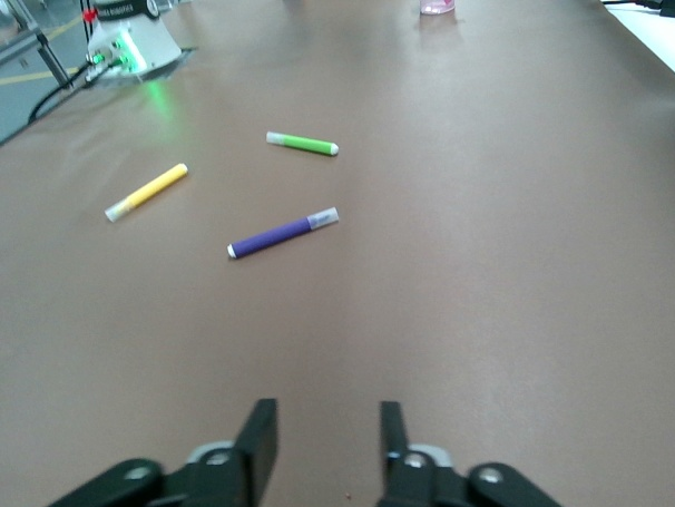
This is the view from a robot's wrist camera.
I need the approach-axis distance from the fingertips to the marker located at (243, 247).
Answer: Approximately 33.1 centimeters.
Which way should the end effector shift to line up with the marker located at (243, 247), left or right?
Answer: Left.
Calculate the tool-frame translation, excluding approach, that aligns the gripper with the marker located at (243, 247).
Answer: 11.6 centimeters to the left and 4.6 centimeters up.
